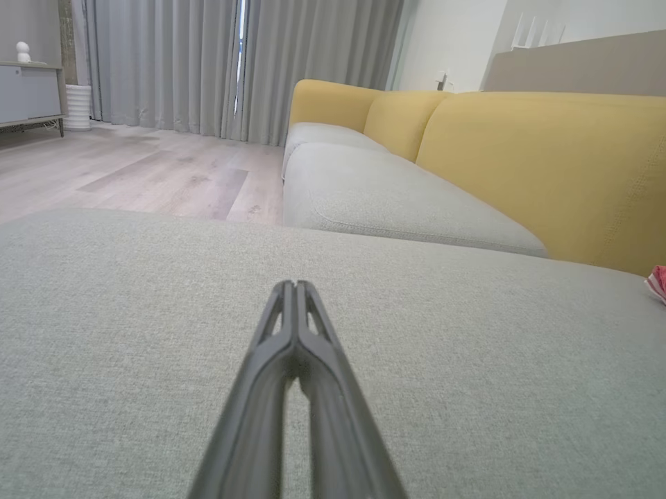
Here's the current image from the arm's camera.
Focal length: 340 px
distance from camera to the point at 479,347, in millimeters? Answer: 290 millimeters from the camera.
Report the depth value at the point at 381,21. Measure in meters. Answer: Depth: 3.327 meters.
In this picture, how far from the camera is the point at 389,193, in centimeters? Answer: Estimated at 81.6 centimeters.
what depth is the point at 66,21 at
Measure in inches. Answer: About 94.4 inches.
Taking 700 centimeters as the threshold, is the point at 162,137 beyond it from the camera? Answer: No
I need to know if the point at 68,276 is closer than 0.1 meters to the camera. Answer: No
